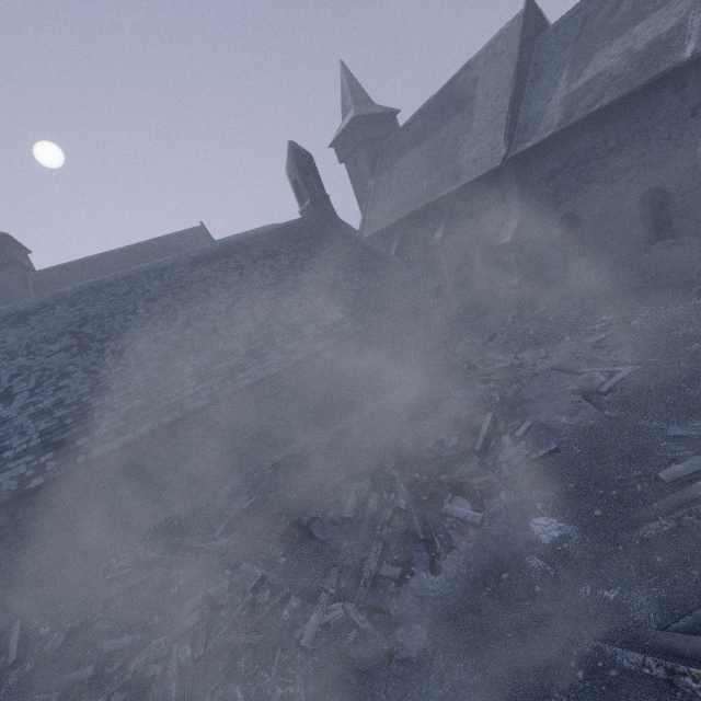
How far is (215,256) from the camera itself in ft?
57.7

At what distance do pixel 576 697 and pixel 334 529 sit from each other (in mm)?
4625

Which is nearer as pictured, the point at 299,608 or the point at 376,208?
the point at 299,608

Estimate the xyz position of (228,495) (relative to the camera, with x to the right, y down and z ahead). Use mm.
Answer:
(-3797, 4513, 10898)

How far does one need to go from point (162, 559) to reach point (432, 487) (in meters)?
6.72

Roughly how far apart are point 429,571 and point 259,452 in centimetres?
793

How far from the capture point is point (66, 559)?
10.5 meters

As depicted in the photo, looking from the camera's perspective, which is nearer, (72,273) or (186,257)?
(186,257)

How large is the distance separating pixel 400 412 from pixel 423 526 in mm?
4450

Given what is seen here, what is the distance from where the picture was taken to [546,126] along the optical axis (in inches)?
548

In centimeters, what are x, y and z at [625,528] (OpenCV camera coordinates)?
(412, 266, 524)

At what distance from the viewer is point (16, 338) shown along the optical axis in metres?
13.7

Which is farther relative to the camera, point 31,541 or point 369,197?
point 369,197

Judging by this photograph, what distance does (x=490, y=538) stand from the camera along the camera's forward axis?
6.17 meters

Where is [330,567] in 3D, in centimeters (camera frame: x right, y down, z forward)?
(-39, 418, 673)

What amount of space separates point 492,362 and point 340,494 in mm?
6936

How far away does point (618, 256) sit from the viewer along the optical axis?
44.9ft

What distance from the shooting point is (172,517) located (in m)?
10.8

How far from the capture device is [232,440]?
41.2 ft

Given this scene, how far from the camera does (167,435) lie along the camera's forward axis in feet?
38.1

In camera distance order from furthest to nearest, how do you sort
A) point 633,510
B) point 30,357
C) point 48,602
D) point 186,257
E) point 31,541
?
point 186,257, point 30,357, point 31,541, point 48,602, point 633,510

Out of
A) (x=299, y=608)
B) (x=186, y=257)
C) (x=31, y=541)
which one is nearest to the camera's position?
(x=299, y=608)

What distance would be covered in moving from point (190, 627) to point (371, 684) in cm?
347
